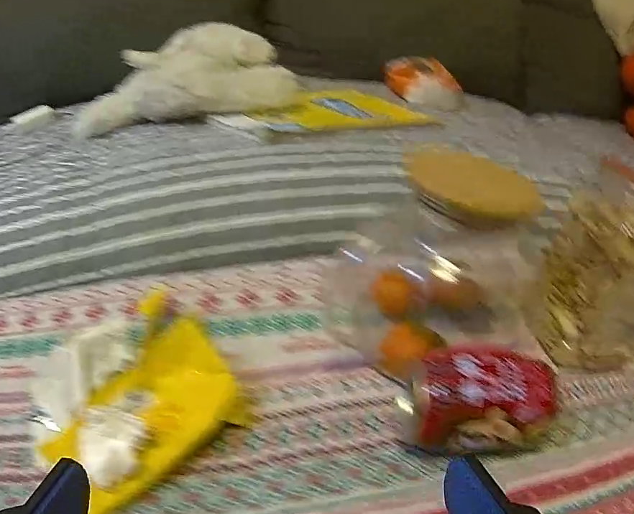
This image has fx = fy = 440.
Input: Which object lies further away from the lens, the spot at pixel (14, 57) or the red can? Answer in a sentence. It may not be in the frame, in which case answer None.
Output: Comparing how far the spot at pixel (14, 57) and the red can are from the camera, the farther is the spot at pixel (14, 57).
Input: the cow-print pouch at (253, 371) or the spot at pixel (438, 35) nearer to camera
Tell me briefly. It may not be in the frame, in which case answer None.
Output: None
Input: What is the depth value of the grey striped sofa at (133, 203) (centimeters)? Answer in a sentence. It may not be in the frame, in which case answer None.
Output: Measured from the camera, the grey striped sofa at (133, 203) is 35.7 centimeters away.
Input: Give the depth of the spot at pixel (452, 198) relative to the camera. (Unit: centimeters) Answer in a sentence.
Output: Measured from the camera, the spot at pixel (452, 198) is 23.0 centimeters away.
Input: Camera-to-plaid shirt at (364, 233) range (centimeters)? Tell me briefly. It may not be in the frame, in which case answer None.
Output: None
Input: At which pixel can you see a yellow wrapper, and how far away, in centimeters? It may not be in the frame, in which case answer None.
Output: (162, 411), 22.3 centimeters
Input: Estimate how far from the lens the white plush toy at (198, 77) is. (Unit: centimeters) Answer in a sentence. It may not be in the frame, in which case answer None.
Output: Relative to the camera, the white plush toy at (198, 77) sits at a depth of 49.8 centimeters.
